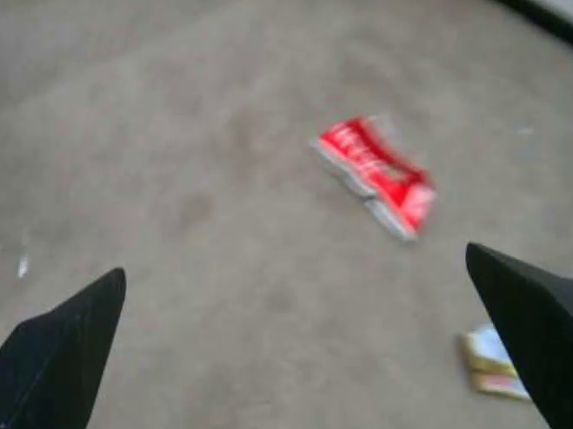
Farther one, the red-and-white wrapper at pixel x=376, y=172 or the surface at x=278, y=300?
red-and-white wrapper at pixel x=376, y=172
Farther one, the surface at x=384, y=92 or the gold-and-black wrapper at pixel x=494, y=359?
surface at x=384, y=92
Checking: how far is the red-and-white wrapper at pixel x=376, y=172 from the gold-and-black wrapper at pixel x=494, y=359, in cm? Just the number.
21.9
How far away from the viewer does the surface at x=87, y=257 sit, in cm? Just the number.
40.3
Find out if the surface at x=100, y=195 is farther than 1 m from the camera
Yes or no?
No
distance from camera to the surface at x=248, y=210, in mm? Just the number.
500
